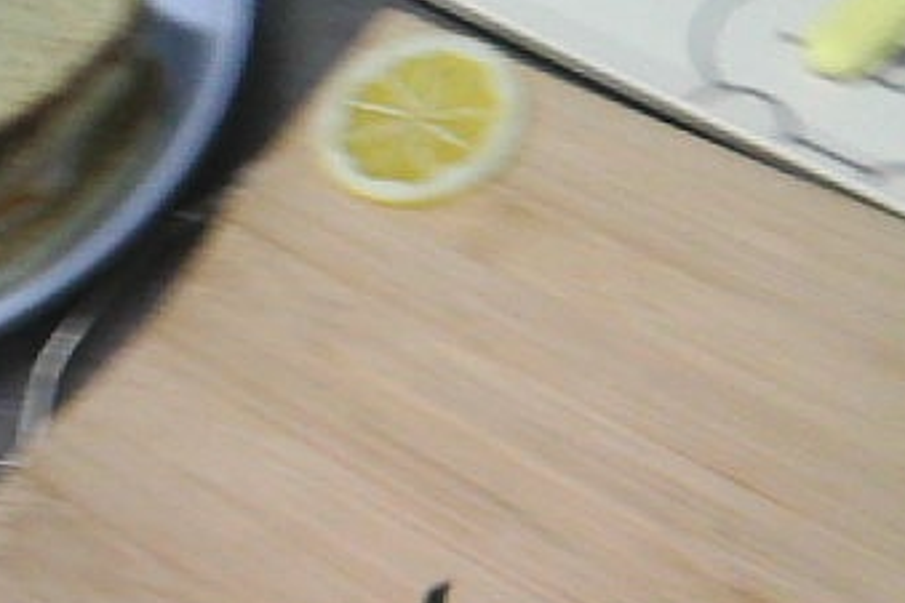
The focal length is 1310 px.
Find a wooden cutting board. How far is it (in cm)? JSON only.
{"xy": [834, 529], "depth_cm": 31.3}
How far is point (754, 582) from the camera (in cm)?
31.0
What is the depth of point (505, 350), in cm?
34.6
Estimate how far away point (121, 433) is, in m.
0.353
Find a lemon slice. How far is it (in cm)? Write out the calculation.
Location: (420, 118)
Opposite edges: (318, 144), (522, 93)
Size in pixels = sqrt((522 - 318)^2 + (144 - 93)^2) = 210 px
Actual size ≈ 6.0 cm
Distance = focal length * actual size / size in pixels = 1310 * 6.0 / 210 = 37.4 cm
